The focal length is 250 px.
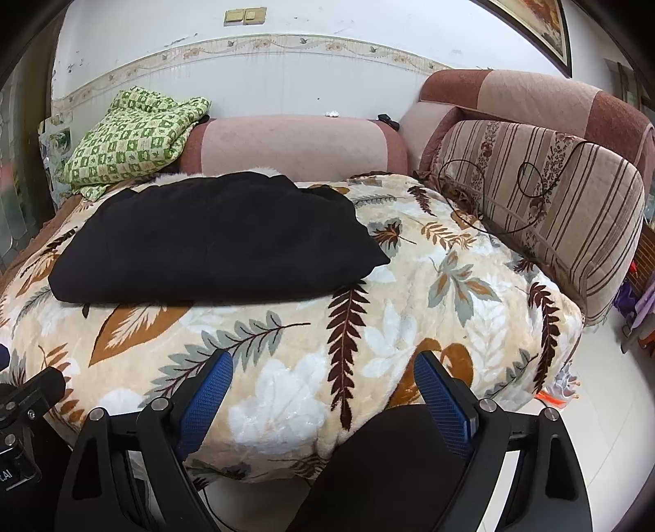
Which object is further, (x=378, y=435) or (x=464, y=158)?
(x=464, y=158)

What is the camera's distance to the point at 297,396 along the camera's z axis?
21.9 cm

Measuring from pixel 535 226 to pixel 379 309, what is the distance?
0.446 metres

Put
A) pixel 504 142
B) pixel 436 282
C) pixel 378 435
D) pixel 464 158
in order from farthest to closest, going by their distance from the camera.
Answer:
pixel 464 158
pixel 504 142
pixel 436 282
pixel 378 435

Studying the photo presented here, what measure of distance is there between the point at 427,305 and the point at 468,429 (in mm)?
264

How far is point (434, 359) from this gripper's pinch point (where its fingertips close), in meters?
0.056

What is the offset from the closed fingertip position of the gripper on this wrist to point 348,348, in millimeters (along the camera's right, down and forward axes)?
(26, 34, 129)

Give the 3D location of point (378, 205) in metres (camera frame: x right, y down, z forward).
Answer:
(0.135, -0.189, 0.589)

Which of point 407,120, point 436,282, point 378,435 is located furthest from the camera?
point 407,120

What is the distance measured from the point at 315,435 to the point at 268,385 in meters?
0.066

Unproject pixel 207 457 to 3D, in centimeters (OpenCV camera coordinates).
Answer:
(-12.5, 18.9, 20.2)

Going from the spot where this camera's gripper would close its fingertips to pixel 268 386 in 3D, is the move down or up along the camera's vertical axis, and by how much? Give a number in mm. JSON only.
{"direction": "down", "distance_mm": 62}

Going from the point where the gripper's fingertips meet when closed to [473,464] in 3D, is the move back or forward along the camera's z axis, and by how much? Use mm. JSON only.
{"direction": "back", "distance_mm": 84}

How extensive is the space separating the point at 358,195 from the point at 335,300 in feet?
1.393

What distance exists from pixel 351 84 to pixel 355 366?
1.095 meters

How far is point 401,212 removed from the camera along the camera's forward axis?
0.570 metres

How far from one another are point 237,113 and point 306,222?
873 mm

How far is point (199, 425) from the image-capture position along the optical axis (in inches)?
2.86

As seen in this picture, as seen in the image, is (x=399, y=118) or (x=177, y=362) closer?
(x=177, y=362)

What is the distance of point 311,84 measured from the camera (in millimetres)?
804

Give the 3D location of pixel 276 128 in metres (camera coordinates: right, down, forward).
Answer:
(-0.154, -0.503, 0.706)

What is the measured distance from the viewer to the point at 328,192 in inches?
15.84

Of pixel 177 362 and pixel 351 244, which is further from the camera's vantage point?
pixel 351 244

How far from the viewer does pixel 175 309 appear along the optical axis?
0.891ft

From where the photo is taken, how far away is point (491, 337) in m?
0.276

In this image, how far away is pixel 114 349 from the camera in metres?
0.212

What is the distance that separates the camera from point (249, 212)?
0.978 feet
